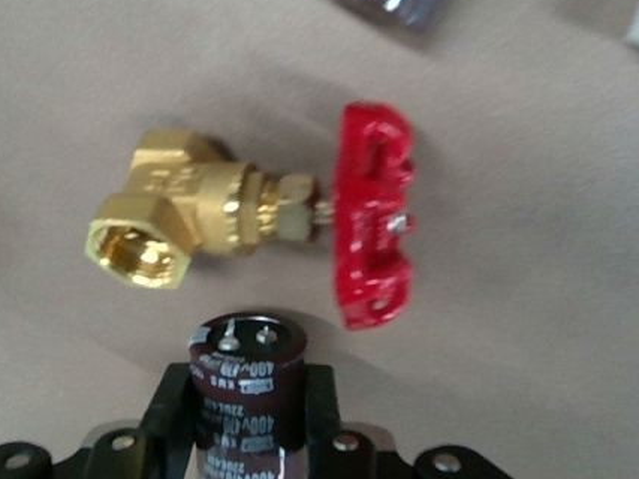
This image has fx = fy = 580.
Find the depth of point column 303, row 334. In centimetres, please.
16.1 centimeters
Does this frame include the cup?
no
Where in the image can you see a brass valve?
column 252, row 225
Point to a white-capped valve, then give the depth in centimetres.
I don't see any white-capped valve in this image.
What is the depth value of the capacitor at column 246, row 410 in centimetres?
14.6 centimeters
